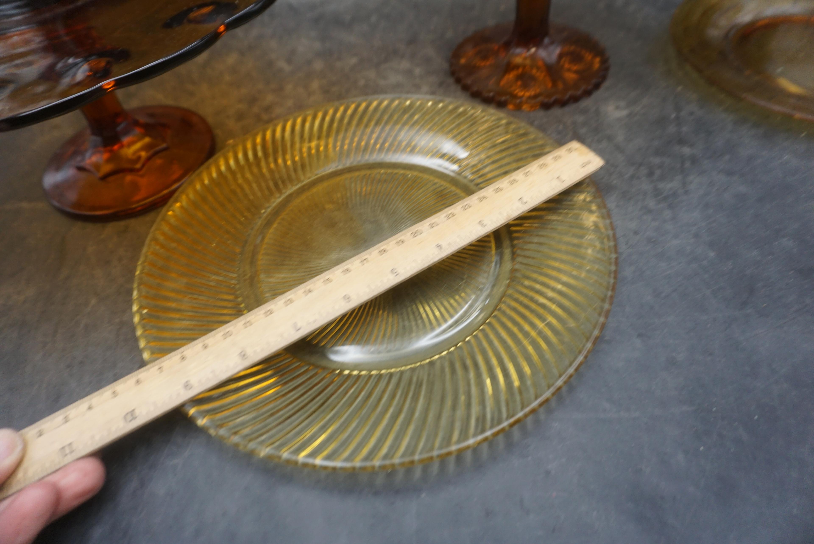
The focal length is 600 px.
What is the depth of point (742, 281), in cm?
31.2
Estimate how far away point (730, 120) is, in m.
0.387
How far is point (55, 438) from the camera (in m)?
0.245
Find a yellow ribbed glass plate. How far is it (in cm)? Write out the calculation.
Position in the image: (406, 331)
Opposite edges: (136, 283), (615, 283)
Size in pixels = 615 − 136 = 479 px
Real size ≈ 23.5 cm
Depth = focal length × real size ÷ size in pixels = 600 × 23.5 ÷ 479 = 29.4 cm
